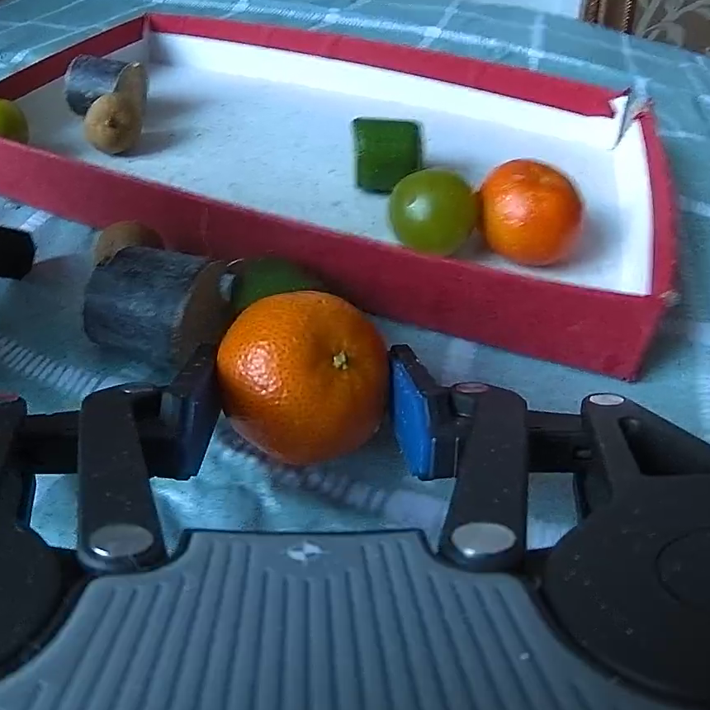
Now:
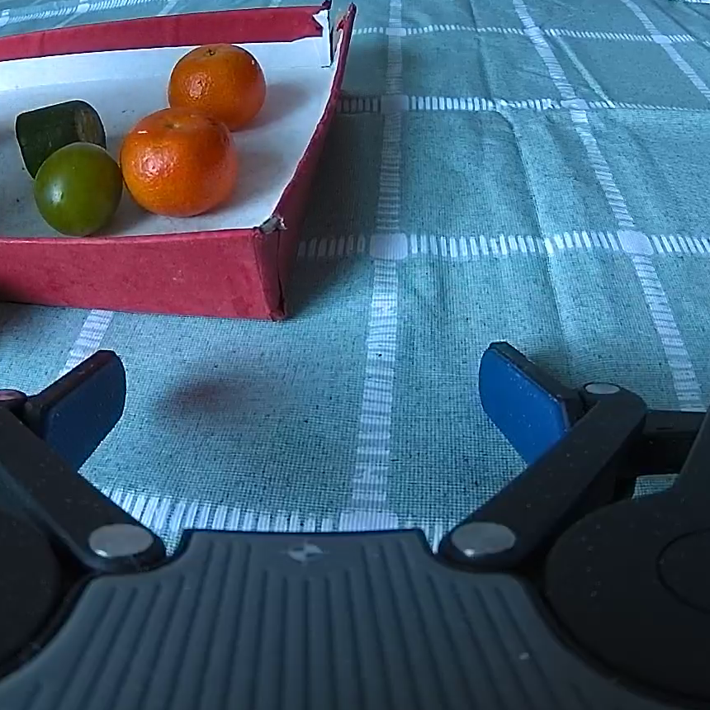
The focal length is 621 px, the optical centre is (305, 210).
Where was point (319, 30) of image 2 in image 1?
[611, 114]
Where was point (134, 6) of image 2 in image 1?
[390, 31]
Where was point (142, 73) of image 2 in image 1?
[437, 106]
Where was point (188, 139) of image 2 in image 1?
[562, 195]
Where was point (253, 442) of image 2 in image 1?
hidden
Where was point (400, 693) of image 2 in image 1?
on the gripper
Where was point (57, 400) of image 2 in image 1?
on the gripper
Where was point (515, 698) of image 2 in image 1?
on the gripper
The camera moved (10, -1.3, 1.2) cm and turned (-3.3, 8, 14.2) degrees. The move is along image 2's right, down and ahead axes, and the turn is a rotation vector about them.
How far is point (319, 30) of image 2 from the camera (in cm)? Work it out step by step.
Same point in image 1: (611, 114)
Lens distortion: too large to triangulate
Depth ≈ 32.0 cm
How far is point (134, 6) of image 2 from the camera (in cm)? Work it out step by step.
Same point in image 1: (390, 31)
Lens distortion: too large to triangulate
Depth ≈ 48.5 cm
